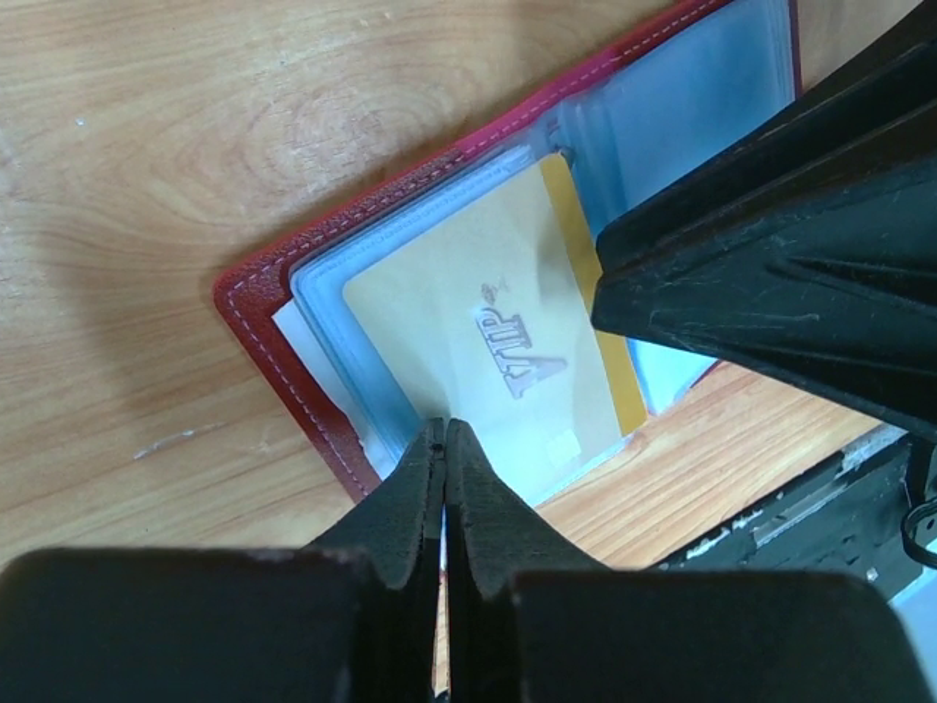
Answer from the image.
Q1. Would the card holder at (681, 88) sit on the right once the photo is rotated through 180 degrees?
Options: yes | no
A1. no

Q2. In a left-right mirrored copy of this photo, which side shows the card holder at (681, 88), right or left?
Options: left | right
A2. left

